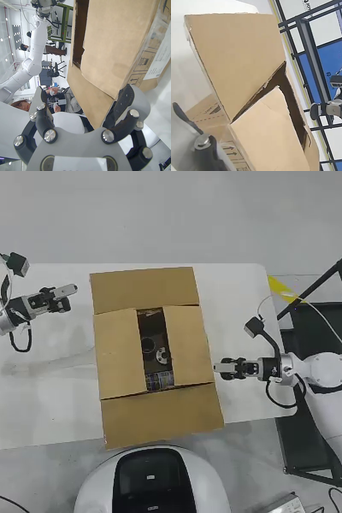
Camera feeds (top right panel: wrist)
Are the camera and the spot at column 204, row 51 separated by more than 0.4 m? no
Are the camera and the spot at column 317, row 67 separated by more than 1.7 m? no
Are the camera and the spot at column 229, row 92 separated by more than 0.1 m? yes
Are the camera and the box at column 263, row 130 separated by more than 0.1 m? yes
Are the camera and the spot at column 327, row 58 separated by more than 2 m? yes
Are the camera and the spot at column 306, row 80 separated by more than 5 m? no
